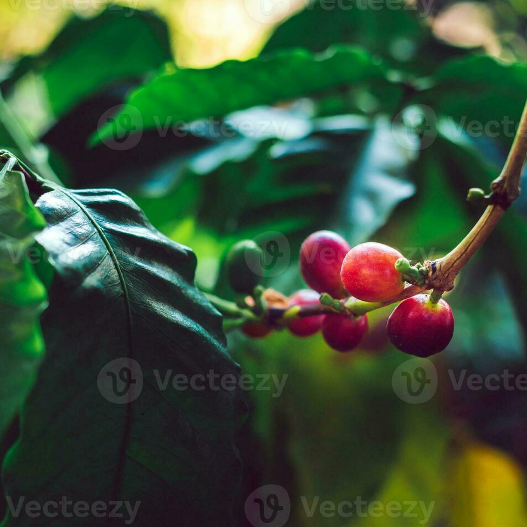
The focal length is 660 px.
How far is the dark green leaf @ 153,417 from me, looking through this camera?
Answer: 136 millimetres
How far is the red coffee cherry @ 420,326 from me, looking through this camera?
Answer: 135 millimetres
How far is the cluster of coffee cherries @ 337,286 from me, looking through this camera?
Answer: 165 millimetres
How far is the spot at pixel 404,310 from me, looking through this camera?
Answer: 139 millimetres
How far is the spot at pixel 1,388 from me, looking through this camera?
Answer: 100 millimetres
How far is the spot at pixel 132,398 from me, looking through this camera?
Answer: 134 millimetres
